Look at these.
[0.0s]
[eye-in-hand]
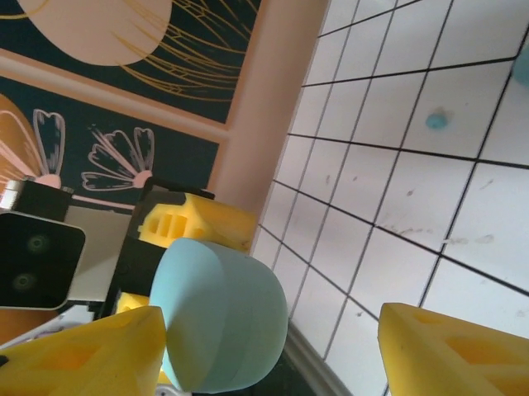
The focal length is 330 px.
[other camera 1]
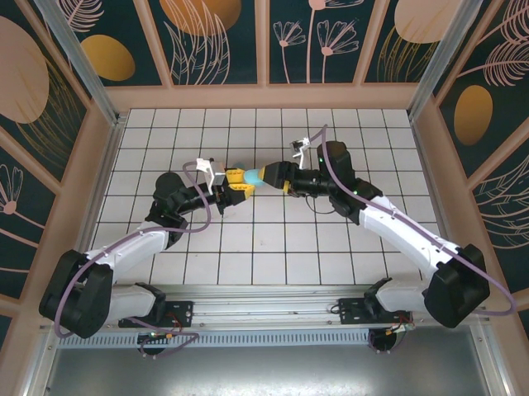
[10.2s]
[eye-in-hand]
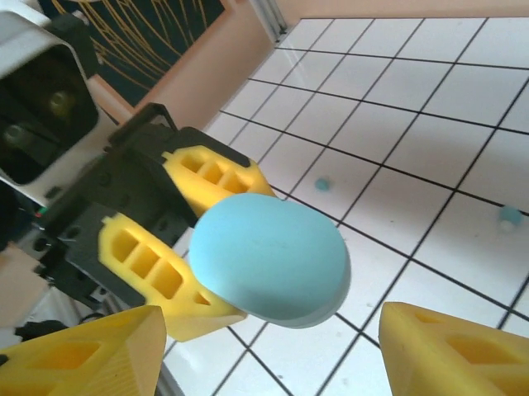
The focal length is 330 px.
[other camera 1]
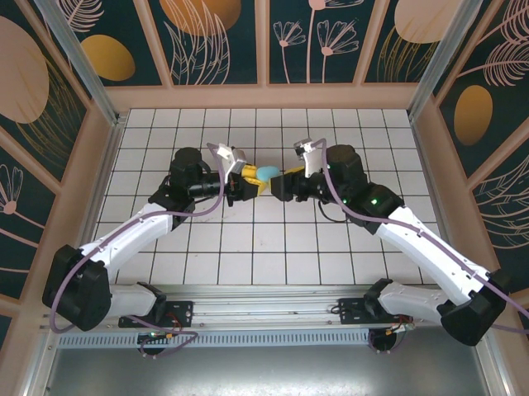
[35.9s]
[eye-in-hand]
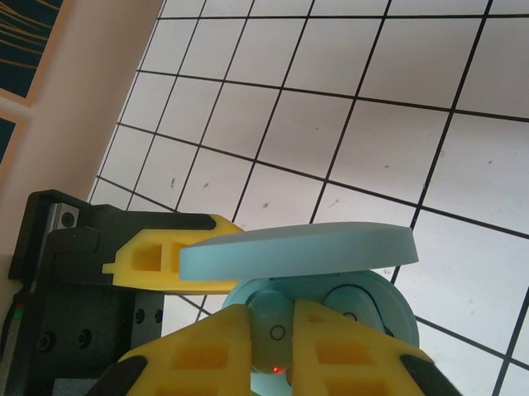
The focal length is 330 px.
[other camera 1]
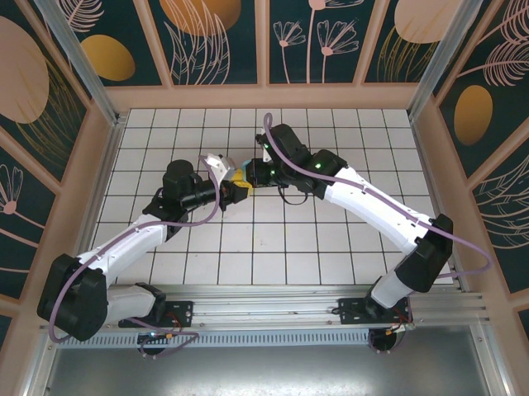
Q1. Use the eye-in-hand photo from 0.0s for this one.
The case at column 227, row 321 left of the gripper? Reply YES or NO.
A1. YES

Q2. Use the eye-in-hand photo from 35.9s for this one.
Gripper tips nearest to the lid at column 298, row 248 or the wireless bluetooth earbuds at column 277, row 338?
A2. the wireless bluetooth earbuds

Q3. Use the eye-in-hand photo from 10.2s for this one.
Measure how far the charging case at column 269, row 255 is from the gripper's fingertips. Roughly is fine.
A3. 21 millimetres

